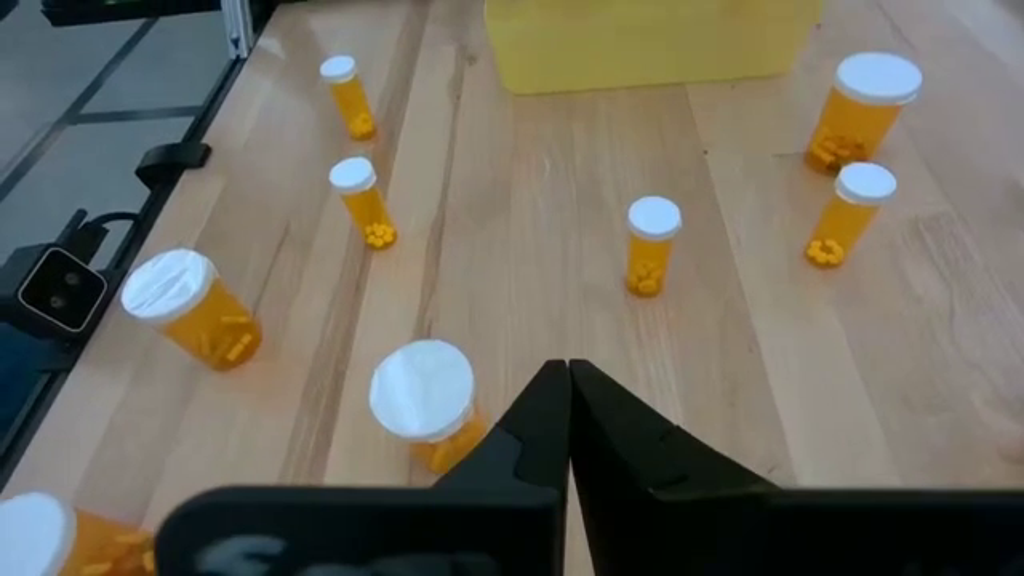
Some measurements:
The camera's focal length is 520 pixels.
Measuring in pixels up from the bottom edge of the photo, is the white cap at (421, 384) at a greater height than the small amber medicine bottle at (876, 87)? no
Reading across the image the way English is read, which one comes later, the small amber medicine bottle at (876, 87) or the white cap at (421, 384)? the small amber medicine bottle
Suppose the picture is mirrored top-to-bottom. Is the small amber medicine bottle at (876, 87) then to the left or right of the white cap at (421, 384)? right
